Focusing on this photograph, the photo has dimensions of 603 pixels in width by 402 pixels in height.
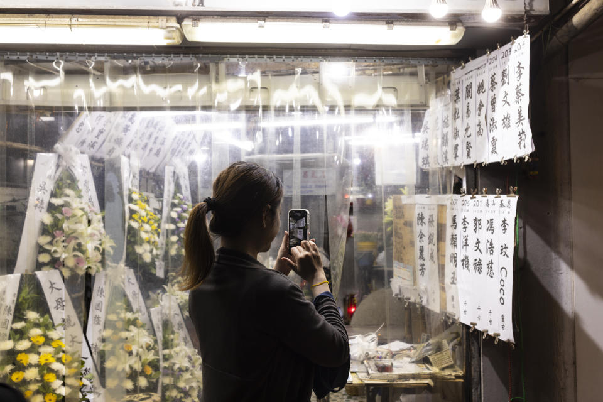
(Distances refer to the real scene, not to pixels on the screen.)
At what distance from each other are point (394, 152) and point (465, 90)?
73cm

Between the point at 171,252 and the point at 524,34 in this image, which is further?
the point at 171,252

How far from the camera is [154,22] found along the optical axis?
9.36ft

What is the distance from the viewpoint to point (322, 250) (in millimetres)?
3389

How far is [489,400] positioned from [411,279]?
116 centimetres

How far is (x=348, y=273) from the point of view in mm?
3428

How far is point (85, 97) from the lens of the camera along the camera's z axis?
333cm

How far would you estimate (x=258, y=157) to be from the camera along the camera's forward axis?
133 inches

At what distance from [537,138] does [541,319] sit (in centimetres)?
148

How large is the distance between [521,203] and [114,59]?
3582 millimetres

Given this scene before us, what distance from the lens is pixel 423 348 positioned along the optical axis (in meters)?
3.41

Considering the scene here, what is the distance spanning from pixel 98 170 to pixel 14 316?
1323 mm

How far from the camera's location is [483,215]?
296 centimetres

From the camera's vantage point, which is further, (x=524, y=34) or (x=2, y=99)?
(x=2, y=99)

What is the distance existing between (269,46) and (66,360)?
9.89 ft

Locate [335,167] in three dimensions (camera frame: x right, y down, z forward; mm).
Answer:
(282, -282, 3410)

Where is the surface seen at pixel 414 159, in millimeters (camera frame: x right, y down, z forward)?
(962, -355, 3443)

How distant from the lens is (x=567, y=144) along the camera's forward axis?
319 cm

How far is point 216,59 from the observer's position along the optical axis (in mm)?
3387

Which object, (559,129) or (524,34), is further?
(559,129)

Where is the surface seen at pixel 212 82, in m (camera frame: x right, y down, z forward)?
(-0.74, -0.99, 3.38)

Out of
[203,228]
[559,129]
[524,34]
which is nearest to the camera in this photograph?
[203,228]

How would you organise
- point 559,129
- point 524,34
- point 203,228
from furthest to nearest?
point 559,129, point 524,34, point 203,228
